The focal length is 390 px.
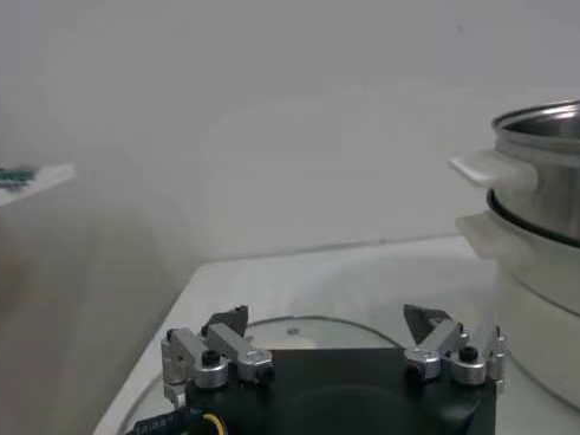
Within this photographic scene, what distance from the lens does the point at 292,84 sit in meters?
0.587

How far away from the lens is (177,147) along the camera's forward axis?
0.630 meters

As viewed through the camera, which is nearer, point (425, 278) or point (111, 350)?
point (425, 278)

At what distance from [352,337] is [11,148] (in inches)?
24.34

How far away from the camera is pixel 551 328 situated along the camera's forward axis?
28.7 centimetres

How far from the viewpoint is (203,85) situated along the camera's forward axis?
1.955ft

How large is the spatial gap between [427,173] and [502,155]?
31.2 cm

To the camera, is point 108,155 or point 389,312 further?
point 108,155

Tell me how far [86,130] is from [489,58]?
0.628 m

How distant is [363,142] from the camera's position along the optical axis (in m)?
0.608

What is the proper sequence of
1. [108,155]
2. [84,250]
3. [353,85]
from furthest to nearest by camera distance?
[84,250] > [108,155] > [353,85]

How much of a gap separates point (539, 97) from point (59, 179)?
0.693m

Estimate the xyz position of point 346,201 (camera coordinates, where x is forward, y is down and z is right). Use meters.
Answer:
(0.642, -0.026, 0.095)

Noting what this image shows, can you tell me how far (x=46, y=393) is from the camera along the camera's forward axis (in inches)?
32.21

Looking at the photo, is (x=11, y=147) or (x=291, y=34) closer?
(x=291, y=34)

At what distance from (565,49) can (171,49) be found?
577mm

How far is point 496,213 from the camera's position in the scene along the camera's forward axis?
322 mm

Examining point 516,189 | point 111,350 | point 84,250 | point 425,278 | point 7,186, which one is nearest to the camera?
point 516,189

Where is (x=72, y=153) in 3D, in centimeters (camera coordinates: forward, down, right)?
(64.4, -10.4, -35.3)

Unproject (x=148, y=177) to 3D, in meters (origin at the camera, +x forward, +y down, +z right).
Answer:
(0.650, -0.065, -0.233)

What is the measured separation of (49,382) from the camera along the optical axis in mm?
808

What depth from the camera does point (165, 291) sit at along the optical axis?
2.368 feet

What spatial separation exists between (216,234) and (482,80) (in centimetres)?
48.8
